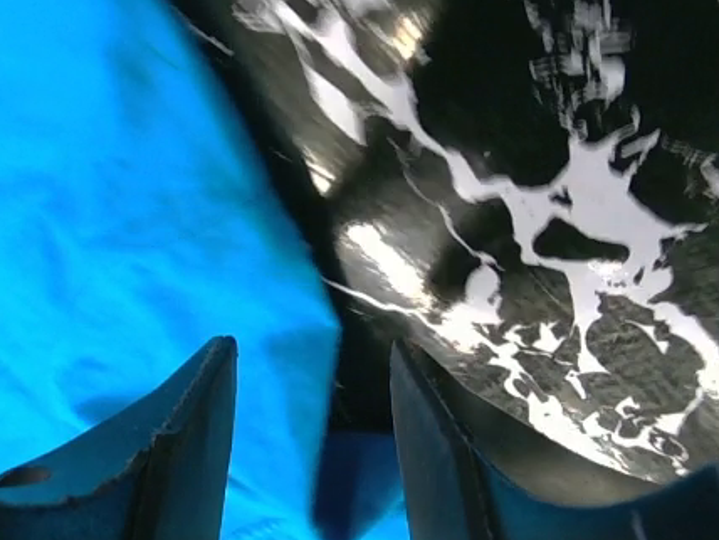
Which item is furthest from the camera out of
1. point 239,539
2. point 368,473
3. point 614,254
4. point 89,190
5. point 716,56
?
point 239,539

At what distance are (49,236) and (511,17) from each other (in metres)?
0.14

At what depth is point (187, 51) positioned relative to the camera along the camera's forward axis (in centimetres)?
13.0

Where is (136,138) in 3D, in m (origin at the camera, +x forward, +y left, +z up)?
(0.143, 0.049, 0.029)

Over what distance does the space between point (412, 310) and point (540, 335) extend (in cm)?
3.0

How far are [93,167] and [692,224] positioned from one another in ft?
0.42

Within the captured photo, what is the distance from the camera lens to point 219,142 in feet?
0.45

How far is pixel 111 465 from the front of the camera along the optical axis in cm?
7.7

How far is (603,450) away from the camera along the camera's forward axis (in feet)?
0.54

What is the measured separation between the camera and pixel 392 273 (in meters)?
0.15

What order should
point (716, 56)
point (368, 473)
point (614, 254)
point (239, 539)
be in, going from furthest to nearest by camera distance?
point (239, 539), point (368, 473), point (614, 254), point (716, 56)

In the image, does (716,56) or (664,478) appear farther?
(664,478)

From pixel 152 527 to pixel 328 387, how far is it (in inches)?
3.65

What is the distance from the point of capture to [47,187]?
0.575ft

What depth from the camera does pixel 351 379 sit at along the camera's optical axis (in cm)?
18.3

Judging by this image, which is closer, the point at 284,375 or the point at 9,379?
the point at 284,375

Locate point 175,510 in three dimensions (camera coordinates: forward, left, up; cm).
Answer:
(8.7, 2.5, -3.2)

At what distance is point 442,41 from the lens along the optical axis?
117mm

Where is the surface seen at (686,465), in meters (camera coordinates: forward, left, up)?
(0.157, -0.076, -0.045)

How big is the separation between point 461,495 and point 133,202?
0.10m

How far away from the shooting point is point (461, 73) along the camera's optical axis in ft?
0.39

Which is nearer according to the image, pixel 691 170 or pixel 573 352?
pixel 691 170

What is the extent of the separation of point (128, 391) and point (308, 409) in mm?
82
